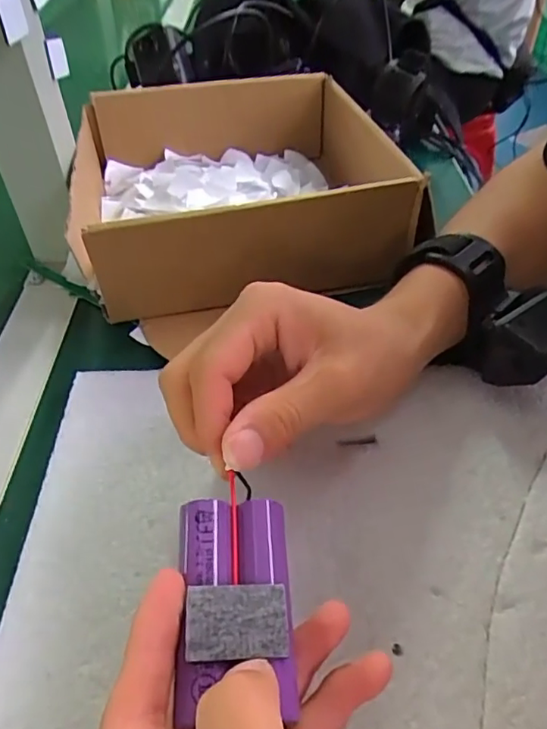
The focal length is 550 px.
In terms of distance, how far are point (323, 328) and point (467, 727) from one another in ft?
0.491

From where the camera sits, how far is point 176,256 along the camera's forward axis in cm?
30.7

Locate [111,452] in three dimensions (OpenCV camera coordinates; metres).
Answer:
(-0.079, 0.043, 0.267)

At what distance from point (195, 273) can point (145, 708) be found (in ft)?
0.747

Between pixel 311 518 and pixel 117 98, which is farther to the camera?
pixel 117 98

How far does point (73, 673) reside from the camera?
199mm

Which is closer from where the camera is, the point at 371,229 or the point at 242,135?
the point at 371,229

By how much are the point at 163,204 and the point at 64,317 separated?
0.331 feet

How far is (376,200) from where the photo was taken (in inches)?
12.53

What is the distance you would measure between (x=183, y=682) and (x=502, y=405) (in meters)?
0.209

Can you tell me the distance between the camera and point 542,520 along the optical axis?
236 millimetres

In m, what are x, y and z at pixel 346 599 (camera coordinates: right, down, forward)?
(0.029, 0.094, 0.218)

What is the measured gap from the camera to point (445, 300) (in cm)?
26.8

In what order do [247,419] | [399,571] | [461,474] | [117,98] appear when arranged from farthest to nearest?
[117,98]
[461,474]
[399,571]
[247,419]

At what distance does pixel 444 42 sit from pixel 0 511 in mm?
1268

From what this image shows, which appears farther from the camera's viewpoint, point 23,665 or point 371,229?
point 371,229

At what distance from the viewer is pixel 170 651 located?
0.509ft

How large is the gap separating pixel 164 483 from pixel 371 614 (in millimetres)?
108

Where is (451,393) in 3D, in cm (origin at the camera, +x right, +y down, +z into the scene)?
(9.4, 1.5, 28.8)

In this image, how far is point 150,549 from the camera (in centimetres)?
23.2

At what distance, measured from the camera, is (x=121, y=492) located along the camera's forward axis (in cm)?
25.2

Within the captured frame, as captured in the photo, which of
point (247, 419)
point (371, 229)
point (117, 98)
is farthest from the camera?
point (117, 98)

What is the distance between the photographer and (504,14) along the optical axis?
3.882 ft
